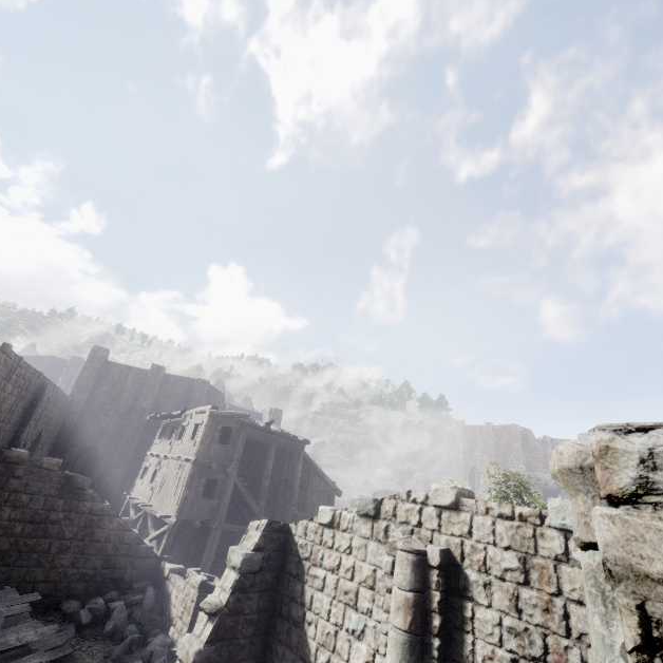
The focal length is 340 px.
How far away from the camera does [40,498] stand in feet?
43.7

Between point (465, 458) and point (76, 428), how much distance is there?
2278 inches

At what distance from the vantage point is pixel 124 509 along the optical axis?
22.8m

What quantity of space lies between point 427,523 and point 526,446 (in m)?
60.6

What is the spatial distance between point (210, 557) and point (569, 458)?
2005cm

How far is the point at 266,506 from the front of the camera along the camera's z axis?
22.1 m

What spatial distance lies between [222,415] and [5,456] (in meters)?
9.04

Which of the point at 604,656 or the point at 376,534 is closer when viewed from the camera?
the point at 604,656

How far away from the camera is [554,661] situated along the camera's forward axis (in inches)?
195

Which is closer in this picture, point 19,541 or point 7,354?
point 19,541

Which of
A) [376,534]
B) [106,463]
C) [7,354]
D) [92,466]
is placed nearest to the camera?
[376,534]

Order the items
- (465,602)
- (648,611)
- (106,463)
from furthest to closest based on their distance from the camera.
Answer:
1. (106,463)
2. (465,602)
3. (648,611)

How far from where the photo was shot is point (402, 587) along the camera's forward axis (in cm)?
640

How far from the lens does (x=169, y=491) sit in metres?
18.5

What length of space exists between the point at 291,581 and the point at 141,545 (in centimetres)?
992

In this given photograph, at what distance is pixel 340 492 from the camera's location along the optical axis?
26075 mm

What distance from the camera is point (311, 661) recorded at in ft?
25.6

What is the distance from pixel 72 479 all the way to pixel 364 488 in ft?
246

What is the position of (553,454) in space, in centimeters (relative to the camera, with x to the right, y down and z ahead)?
(140, 78, 212)

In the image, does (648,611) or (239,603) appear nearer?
(648,611)

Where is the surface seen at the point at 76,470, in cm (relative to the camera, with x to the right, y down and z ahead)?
(-2131, 1171, 2809)

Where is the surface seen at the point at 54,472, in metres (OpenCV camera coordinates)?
(-11.38, 5.84, 13.79)

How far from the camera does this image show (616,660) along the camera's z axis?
5.10ft
